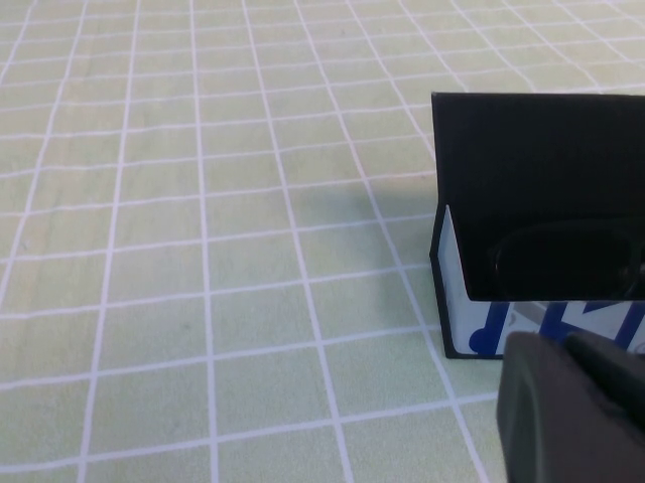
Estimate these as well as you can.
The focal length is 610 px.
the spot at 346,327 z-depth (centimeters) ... 29.9
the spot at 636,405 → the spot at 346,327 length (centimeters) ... 21.8
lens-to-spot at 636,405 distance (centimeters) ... 8.5
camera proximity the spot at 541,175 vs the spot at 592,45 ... spot at 541,175
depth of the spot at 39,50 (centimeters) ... 53.4
